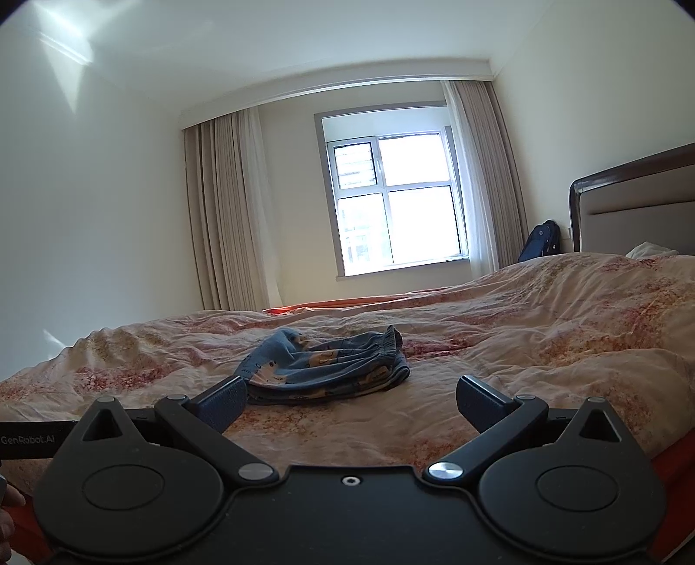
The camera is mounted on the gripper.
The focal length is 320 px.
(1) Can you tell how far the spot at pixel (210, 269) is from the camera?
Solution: approximately 112.9 in
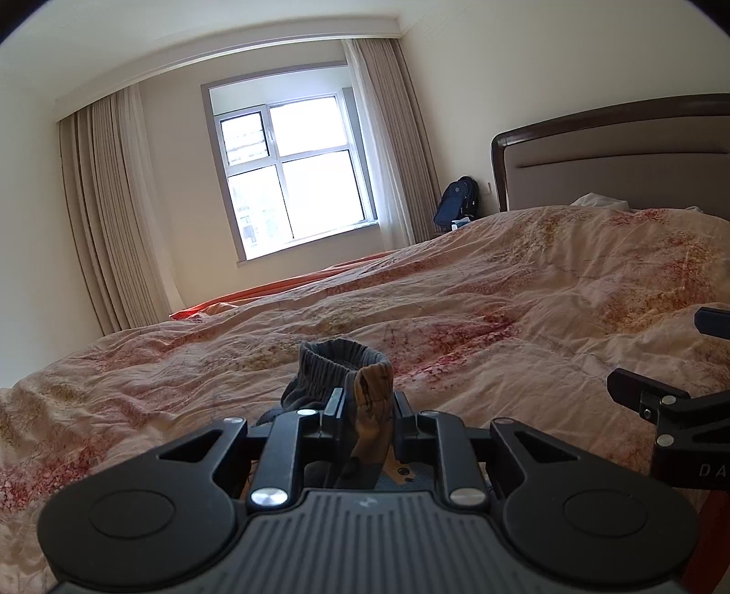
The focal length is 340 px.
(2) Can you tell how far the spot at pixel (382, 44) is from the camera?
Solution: approximately 94.9 in
